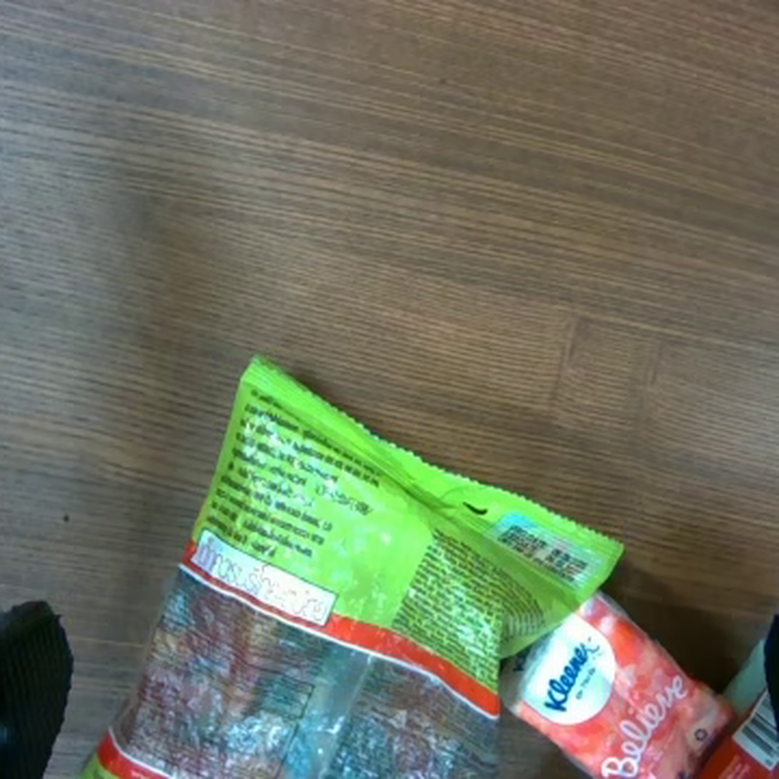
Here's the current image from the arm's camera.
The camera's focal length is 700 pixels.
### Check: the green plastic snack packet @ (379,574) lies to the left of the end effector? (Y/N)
Y

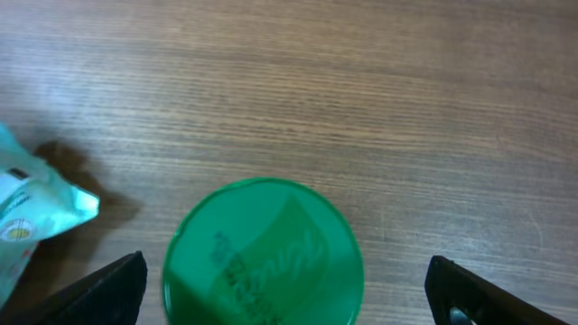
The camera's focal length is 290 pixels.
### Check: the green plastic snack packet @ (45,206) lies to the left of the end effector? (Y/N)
Y

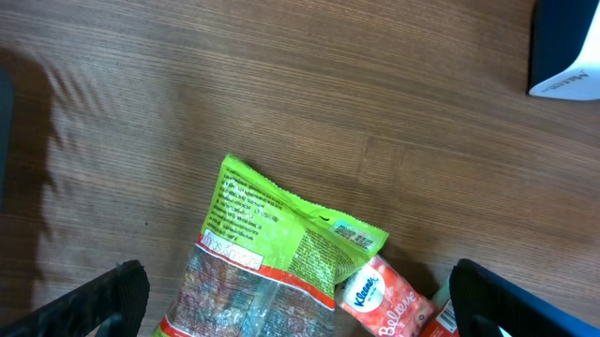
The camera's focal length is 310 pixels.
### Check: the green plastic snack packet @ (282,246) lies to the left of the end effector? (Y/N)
Y

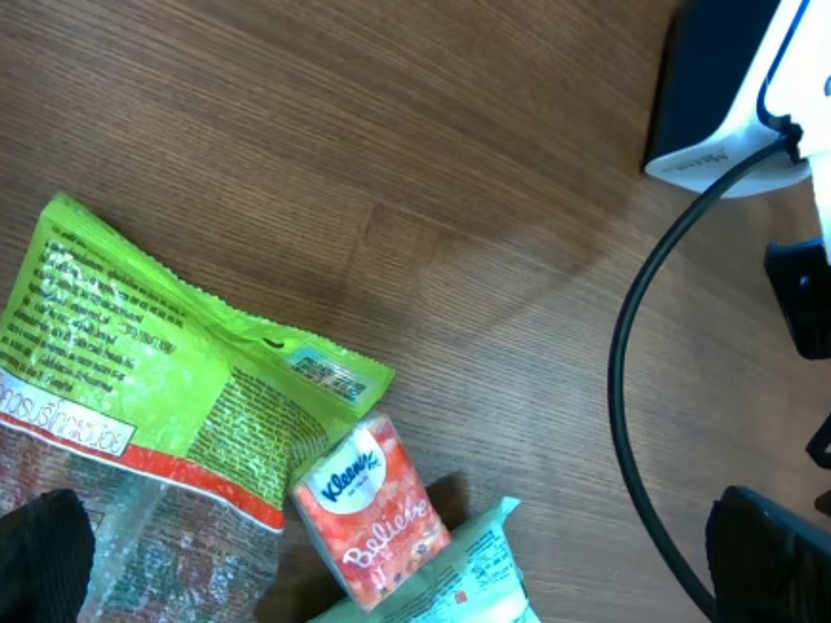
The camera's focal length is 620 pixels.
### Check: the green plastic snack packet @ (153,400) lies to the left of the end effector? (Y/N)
Y

